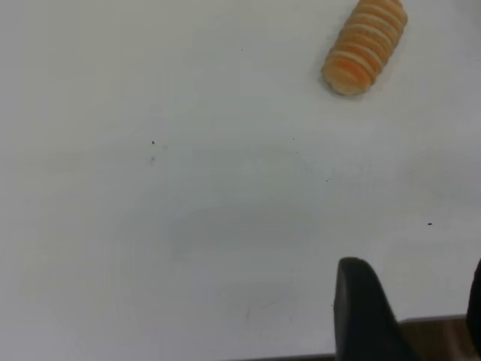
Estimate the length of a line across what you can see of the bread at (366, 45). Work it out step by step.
True size ≈ 6.4 cm
Endpoints: (340, 31), (389, 58)
Apparent size = sqrt((389 - 340)^2 + (58 - 31)^2) = 56 px
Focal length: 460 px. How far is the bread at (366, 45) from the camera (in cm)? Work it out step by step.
Distance from the camera = focal length * true size / apparent size = 460 * 6.4 / 56 = 52.6 cm
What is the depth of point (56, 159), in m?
0.503
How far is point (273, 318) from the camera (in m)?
0.422
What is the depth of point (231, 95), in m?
0.535
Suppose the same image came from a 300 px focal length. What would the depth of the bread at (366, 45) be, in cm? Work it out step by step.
Distance from the camera = focal length * true size / apparent size = 300 * 6.4 / 56 = 34.3 cm
